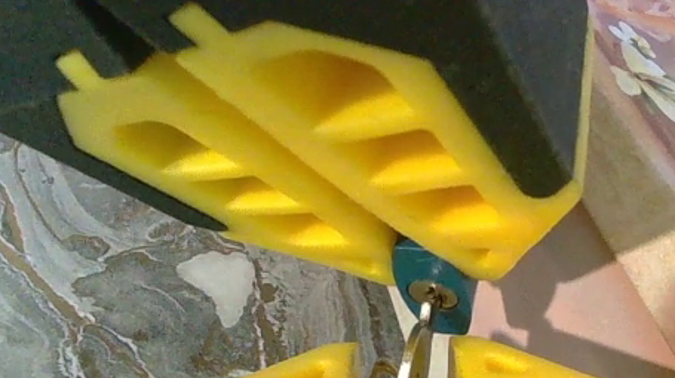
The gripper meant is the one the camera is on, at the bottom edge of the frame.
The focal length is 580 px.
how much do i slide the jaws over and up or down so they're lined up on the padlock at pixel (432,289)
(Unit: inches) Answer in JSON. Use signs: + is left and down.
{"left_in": -0.1, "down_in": -0.7}
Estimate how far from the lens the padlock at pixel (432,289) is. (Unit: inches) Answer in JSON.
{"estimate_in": 3.4}
